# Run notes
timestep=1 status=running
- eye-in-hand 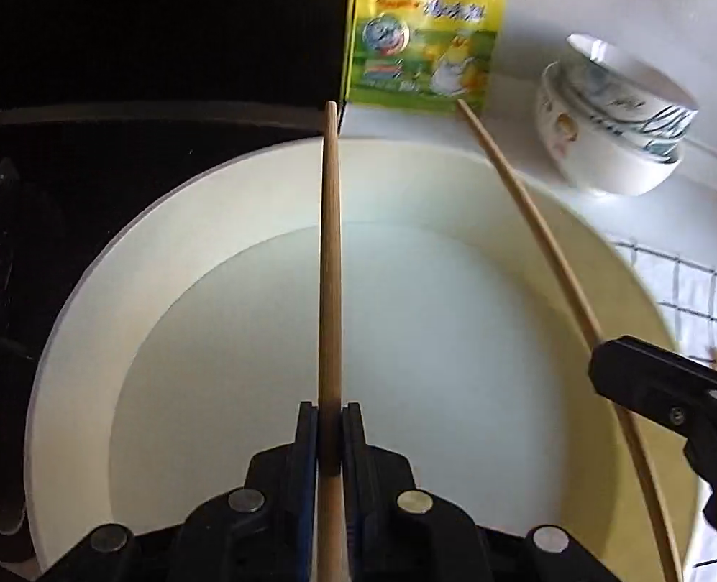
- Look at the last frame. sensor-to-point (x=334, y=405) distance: 4.7 inches
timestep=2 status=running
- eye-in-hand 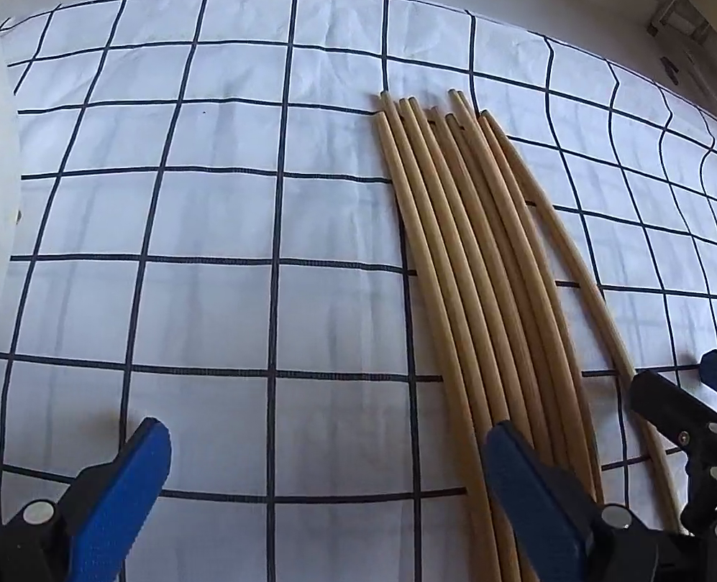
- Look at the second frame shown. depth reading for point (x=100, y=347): 5.0 inches
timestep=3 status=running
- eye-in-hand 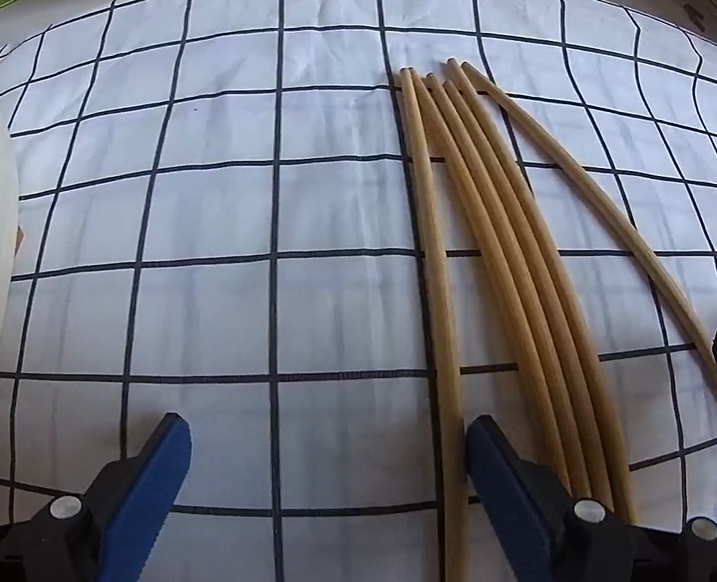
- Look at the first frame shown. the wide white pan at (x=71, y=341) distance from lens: 6.0 inches
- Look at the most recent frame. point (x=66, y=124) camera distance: 6.3 inches
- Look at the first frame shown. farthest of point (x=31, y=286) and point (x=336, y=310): point (x=31, y=286)
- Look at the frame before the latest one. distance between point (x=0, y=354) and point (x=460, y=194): 7.5 inches
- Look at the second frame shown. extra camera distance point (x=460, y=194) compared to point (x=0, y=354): 2.4 inches
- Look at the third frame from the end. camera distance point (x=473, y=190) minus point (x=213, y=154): -3.5 inches
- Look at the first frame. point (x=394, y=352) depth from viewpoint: 8.6 inches
